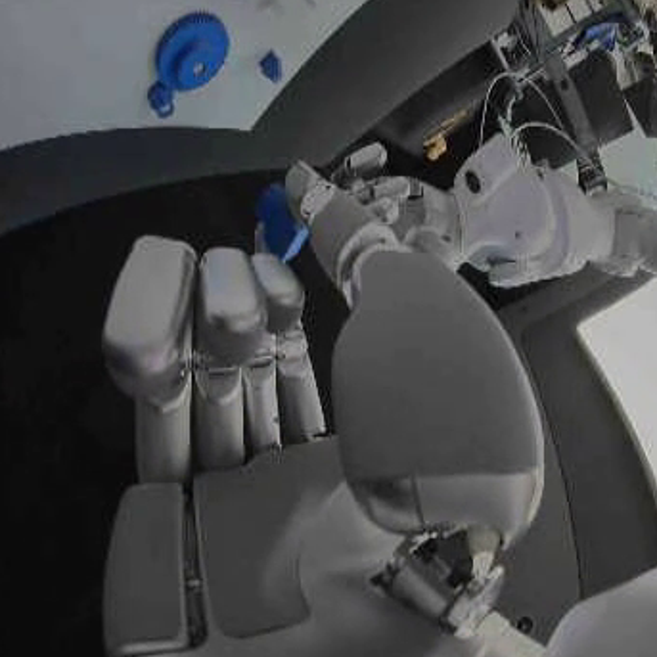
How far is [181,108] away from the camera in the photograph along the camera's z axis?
183 mm

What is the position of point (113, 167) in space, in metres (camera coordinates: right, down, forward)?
(-0.222, -0.125, 0.186)

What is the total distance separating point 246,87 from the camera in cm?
21.6

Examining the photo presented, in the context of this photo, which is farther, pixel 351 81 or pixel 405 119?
pixel 405 119

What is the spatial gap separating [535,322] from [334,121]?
2908 millimetres

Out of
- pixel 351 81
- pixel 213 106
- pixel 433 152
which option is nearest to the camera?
pixel 213 106

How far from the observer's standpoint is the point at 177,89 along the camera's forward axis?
0.14 meters

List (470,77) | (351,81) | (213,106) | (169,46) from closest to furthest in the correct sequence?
1. (169,46)
2. (213,106)
3. (351,81)
4. (470,77)

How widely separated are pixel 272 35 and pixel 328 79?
156 millimetres

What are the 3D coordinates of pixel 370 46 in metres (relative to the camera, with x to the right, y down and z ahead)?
(0.061, -0.311, 0.266)

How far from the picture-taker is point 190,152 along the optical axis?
0.26m

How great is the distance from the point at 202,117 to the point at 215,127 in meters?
0.03

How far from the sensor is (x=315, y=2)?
153mm

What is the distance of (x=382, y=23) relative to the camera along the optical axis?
22.6 centimetres

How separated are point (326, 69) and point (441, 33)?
0.777 ft

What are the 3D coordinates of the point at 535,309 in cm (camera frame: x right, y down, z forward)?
(231.3, -10.5, 233.7)

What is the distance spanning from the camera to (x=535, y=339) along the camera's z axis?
2.21 metres

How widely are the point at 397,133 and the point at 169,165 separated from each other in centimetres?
125.6

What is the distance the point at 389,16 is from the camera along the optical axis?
217 mm

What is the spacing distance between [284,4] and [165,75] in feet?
0.36

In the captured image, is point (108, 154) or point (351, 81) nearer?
point (108, 154)

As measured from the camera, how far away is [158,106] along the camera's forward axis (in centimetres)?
14.5

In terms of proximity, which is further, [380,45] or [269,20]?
[380,45]
